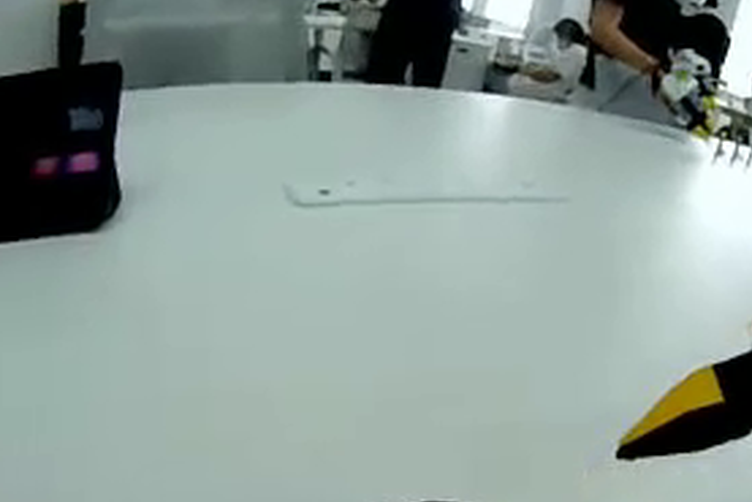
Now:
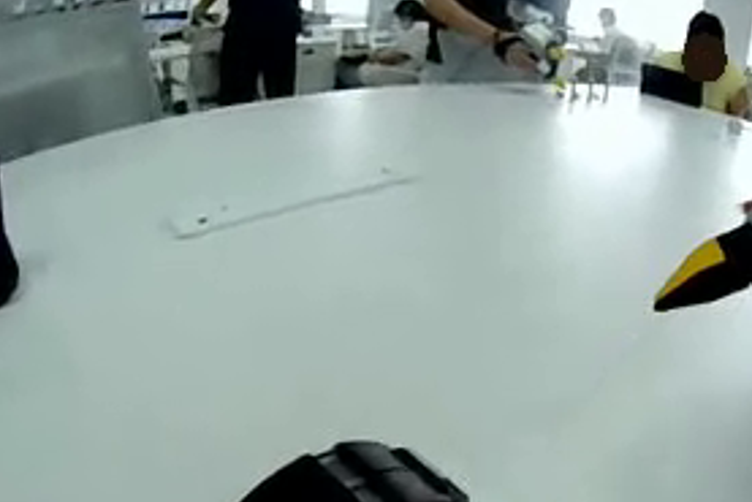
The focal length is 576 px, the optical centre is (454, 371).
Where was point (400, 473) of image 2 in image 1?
out of view
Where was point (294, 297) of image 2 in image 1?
[403, 296]
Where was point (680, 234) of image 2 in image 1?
out of view
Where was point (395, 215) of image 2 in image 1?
[523, 234]
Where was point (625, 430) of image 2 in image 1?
out of view
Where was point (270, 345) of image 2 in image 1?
[365, 343]
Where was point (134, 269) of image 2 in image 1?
[240, 226]
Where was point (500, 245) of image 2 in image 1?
[626, 291]
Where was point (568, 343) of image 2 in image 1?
hidden
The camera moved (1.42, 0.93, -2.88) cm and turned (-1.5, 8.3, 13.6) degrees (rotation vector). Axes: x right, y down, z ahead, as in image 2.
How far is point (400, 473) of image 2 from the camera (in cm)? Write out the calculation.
In image 1: out of view, so can't triangulate
Depth: about 15.8 cm
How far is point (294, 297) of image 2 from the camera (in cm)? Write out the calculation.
In image 1: (403, 296)
Lens distortion: small
Corrected for the turn = (403, 296) rotated by (1.5, -8.3, -13.6) degrees = (299, 303)
Shift in y = 303 - 297 = 6 px, too small to triangulate
Depth: about 40.5 cm
